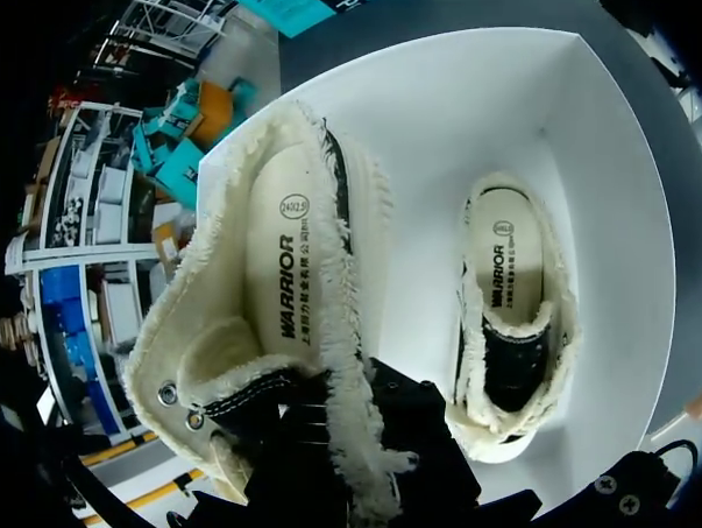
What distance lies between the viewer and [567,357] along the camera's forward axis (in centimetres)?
8.7

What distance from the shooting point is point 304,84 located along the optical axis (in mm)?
118

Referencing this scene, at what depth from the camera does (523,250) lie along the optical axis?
0.517ft

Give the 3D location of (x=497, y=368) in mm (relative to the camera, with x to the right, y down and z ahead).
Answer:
(99, 71, 134)

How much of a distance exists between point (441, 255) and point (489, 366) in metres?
0.11

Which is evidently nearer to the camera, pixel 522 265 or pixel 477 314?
pixel 477 314

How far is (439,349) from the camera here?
0.22m

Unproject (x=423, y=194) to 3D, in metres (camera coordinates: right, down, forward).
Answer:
(0.069, -0.068, 0.223)

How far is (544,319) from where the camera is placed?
0.11 metres

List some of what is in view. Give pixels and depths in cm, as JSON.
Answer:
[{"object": "white box", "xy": [446, 140], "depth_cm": 20.6}]

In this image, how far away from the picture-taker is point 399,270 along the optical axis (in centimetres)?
23.6

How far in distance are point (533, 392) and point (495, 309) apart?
77 mm

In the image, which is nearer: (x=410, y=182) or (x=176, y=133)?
(x=410, y=182)

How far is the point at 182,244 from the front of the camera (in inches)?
53.41

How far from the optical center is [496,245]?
17.0 cm

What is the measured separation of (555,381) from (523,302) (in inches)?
3.08

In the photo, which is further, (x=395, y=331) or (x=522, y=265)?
(x=395, y=331)

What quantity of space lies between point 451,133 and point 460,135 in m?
0.01
